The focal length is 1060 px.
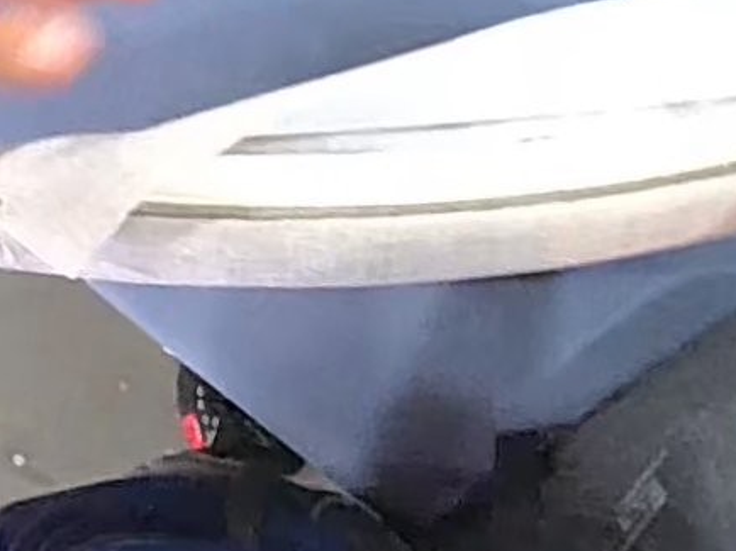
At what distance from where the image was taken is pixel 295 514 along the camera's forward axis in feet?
1.86

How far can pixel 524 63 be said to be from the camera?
0.41m

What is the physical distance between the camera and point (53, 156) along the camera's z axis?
400mm

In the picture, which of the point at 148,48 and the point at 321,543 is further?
the point at 148,48

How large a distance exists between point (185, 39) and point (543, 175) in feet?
0.90

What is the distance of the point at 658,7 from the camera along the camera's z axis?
41.8 centimetres

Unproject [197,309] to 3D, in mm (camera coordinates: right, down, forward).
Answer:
(-100, 20, 628)

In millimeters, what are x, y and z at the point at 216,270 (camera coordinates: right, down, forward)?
(-60, -2, 426)

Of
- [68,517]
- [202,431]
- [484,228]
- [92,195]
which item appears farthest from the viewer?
[202,431]

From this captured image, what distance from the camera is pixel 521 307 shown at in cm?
63.4

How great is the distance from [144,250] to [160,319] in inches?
8.62

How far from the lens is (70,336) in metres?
1.34

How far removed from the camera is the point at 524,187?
0.43 meters

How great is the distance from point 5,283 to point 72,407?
173 mm

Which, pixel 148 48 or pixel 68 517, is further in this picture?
pixel 148 48

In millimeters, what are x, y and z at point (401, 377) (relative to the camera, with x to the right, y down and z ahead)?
(20, 62, 642)

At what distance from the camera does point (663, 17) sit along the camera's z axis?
1.378ft

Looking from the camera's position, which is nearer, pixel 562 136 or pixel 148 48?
pixel 562 136

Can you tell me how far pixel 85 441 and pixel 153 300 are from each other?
0.79m

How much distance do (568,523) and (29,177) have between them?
311 millimetres

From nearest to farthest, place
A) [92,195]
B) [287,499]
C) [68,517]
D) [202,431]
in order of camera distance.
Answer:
[92,195] → [68,517] → [287,499] → [202,431]

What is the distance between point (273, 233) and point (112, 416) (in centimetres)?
99.5

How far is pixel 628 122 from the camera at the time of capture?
43.4 cm
